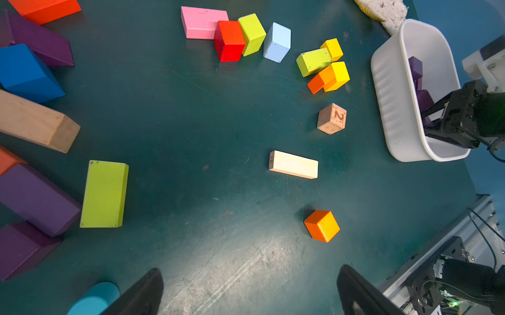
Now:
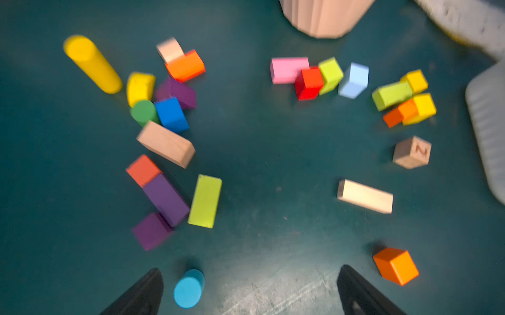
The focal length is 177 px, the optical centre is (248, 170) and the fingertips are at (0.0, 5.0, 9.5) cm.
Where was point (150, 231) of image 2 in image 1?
[8, 251]
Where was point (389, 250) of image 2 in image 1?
[316, 213]
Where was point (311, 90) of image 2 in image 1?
[232, 48]
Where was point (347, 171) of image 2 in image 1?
[277, 141]
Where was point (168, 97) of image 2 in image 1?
[9, 45]
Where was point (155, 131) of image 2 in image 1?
out of view
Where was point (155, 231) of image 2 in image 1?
[18, 250]
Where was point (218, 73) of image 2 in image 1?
[105, 18]
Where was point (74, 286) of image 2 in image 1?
out of view
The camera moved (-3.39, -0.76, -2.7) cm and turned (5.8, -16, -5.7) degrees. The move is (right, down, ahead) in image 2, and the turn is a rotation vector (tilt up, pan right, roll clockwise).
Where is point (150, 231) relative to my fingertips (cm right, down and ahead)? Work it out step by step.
Same point in image 1: (8, 251)
Lens distortion: small
Corrected for the turn = (8, 251) rotated by (-5.8, 16, 5.7) degrees = (101, 232)
Parallax in x = 101 - 150 = -49 px
Pixels from centre = 101 - 248 = -147 px
Depth = (focal length × move right - pixels from centre × move ahead) / parallax = (177 × (-3.39) - (-147) × (-2.7)) / (-49) = (-600.03 - 396.9) / (-49) = -996.93 / (-49) = 20.3 cm
Right of the camera ≈ -11.3 cm
Down from the camera ≈ 6.4 cm
Offset = (right, down, depth) - fingertips = (-11.3, 6.4, 20.3) - (0.0, 5.0, 9.5) = (-11.3, 1.4, 10.8) cm
If I closed now, would that point be between the fingertips? no
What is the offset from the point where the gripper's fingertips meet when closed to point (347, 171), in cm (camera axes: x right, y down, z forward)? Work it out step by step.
Same point in image 1: (277, 141)
Lens distortion: small
Corrected for the turn = (277, 141) rotated by (-5.8, 16, 5.7) degrees = (333, 163)
Parallax in x = 333 - 347 = -14 px
Pixels from centre = 333 - 248 = 85 px
Depth = (focal length × move right - pixels from centre × move ahead) / parallax = (177 × (-3.39) - 85 × (-2.7)) / (-14) = (-600.03 - (-229.5)) / (-14) = -370.53 / (-14) = 26.5 cm
Right of the camera = (x - centre x) × depth / focal length = (347 - 248) × 26.5 / 177 = 14.8 cm
Down from the camera = (y - centre y) × depth / focal length = (171 - 170) × 26.5 / 177 = 0.1 cm
Offset = (right, down, depth) - fingertips = (14.8, 0.1, 26.5) - (0.0, 5.0, 9.5) = (14.8, -4.9, 17.0) cm
If I closed now, would that point be between the fingertips? no
